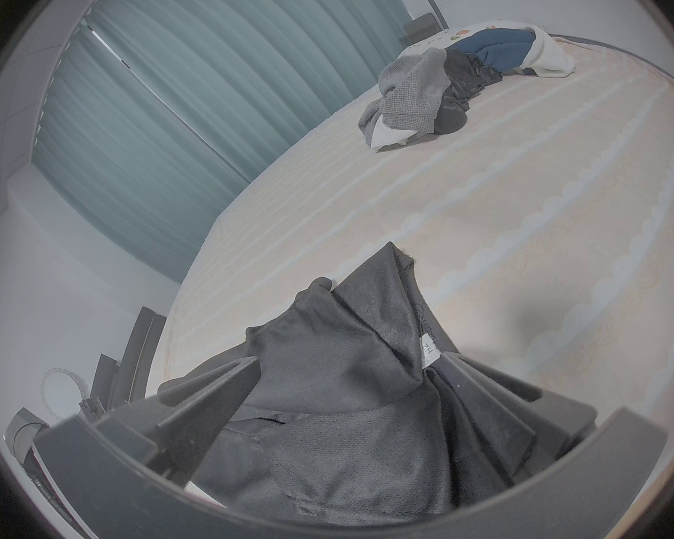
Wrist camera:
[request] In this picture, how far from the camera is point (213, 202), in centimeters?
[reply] Roughly 144.4 cm from the viewpoint.
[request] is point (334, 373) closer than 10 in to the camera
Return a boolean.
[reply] True
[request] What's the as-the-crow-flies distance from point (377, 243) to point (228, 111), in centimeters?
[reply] The distance is about 151.7 cm.
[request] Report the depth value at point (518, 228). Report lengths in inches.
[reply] Its depth is about 4.7 in.
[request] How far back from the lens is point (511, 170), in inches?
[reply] Roughly 5.6 in from the viewpoint.
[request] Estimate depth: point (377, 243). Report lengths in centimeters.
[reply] 20.5 cm, roughly.
